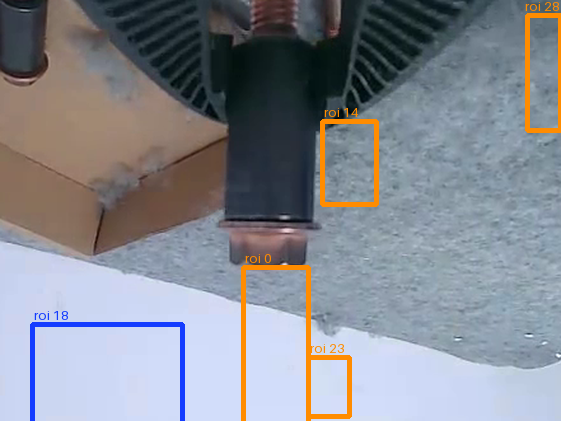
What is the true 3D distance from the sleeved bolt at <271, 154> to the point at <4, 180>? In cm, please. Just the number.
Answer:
23.3
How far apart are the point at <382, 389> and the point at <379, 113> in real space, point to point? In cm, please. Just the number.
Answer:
36.8
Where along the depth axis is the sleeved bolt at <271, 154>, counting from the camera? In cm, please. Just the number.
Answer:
11.2
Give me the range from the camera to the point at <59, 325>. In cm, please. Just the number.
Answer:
41.5
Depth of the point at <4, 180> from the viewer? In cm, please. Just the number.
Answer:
29.6
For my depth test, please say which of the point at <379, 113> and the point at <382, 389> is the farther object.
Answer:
point at <382, 389>
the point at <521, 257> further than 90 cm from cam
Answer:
nope
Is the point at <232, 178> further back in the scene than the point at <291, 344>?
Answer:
nope
